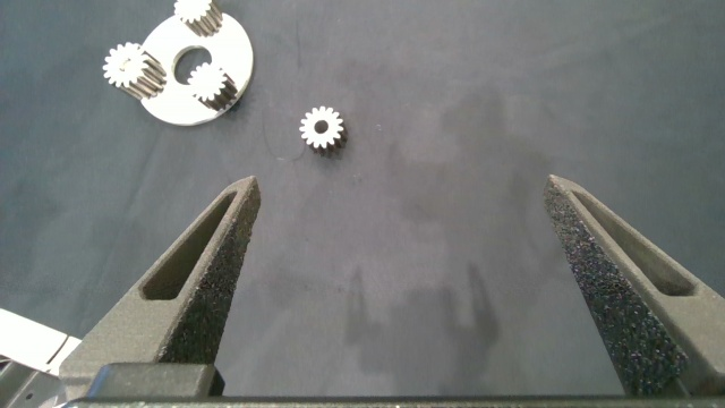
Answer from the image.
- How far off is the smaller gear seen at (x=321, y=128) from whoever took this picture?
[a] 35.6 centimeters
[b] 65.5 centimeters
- a
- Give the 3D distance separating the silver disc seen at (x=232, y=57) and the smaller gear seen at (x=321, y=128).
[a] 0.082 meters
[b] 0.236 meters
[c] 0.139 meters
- c
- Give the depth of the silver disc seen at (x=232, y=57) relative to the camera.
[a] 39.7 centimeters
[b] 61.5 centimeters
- a
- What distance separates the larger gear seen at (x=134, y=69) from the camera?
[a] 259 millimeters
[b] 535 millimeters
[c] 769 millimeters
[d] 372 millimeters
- d
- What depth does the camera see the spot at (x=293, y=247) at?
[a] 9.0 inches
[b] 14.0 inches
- b
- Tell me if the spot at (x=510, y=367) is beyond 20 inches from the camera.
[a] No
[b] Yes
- a
